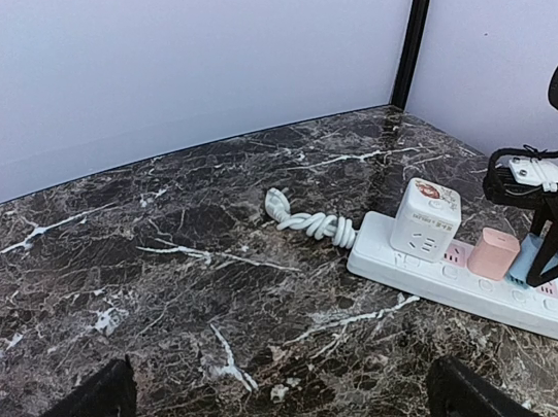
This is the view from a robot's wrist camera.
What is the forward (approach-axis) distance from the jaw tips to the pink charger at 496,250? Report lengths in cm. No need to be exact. Something like 19 cm.
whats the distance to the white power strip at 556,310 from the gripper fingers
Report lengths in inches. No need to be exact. 14 in, roughly.
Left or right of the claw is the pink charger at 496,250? Right, as far as I can tell.
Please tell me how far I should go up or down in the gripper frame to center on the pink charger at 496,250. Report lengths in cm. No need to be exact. The up/down move of the end effector in its own frame that lines it up with the pink charger at 496,250 is 8 cm down.
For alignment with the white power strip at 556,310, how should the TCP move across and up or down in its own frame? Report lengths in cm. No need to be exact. It's 29 cm to the right and 13 cm down in the gripper's frame.
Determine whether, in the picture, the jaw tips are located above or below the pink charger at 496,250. The jaw tips appear below the pink charger at 496,250 in the picture.
